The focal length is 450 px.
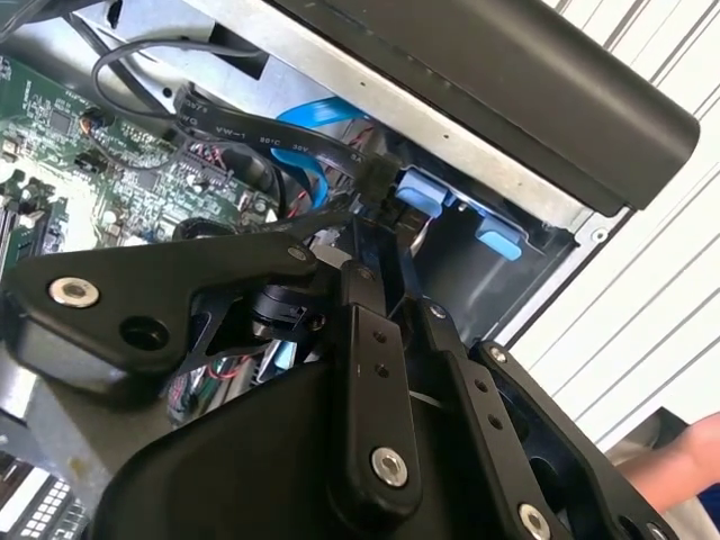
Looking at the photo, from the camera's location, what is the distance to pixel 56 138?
0.924ft

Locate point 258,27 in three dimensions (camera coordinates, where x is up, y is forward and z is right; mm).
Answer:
(65, 119, -27)

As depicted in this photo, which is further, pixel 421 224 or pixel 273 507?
pixel 421 224

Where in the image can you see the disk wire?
[260,135]

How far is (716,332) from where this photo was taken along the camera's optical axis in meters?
0.36

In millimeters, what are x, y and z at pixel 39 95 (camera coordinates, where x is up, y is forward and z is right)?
(106, 270, -195)

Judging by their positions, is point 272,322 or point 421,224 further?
point 421,224

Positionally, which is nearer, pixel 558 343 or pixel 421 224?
pixel 421 224

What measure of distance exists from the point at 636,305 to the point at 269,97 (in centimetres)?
31.7

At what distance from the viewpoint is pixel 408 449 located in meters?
0.07

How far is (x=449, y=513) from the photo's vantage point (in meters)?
0.07

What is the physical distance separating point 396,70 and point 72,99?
0.24 metres

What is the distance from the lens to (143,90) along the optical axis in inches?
10.73

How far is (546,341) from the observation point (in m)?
0.37

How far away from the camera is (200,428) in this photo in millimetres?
66

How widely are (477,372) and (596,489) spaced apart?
0.101 ft

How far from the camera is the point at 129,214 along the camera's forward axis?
0.997 ft

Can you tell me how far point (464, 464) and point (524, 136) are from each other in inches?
3.75
